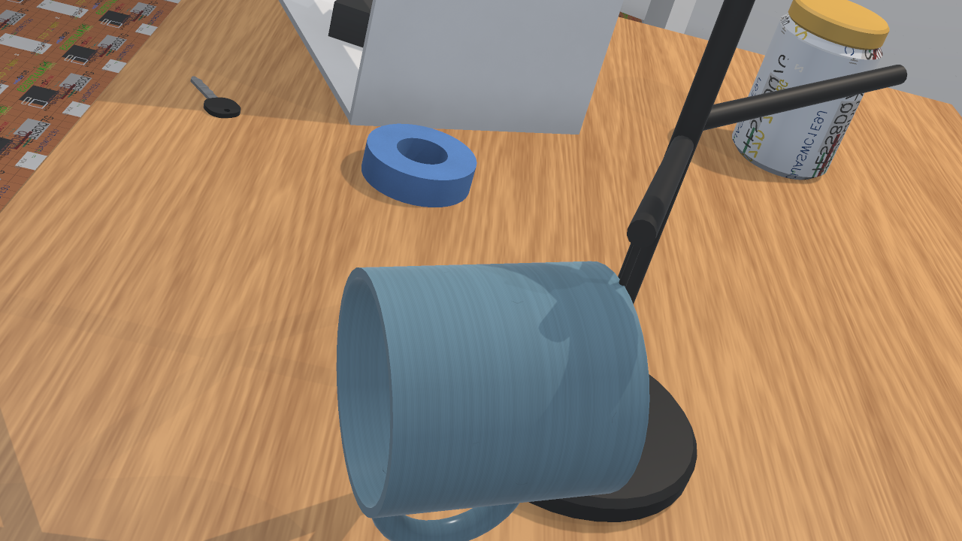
Tell me whether the mug near <486, 391> is closer to the camera than the key near <216, 103>. Yes or no?
Answer:
yes
In terms of distance to the camera, which is greater: the spot at <578, 58> or the spot at <364, 420>? Reply in plain English.
Answer:
That would be the spot at <578, 58>.
Work out how far the jar near <803, 59> is from the camera's viewpoint. Report lengths in meters. Reply in plain English.
Answer:
0.763 m.
The jar near <803, 59> from the mug near <486, 391>, distance in meters? Reply in plain English.
Answer:
Close to 0.546 m.
Out of the spot at <464, 280> and the spot at <283, 526>, which one is the farther away? Reply in plain English.
Answer:
The spot at <283, 526> sits farther back.
Camera distance of the spot at <409, 471> in meters? Reply in plain English.
Answer:
About 0.300 m from the camera.
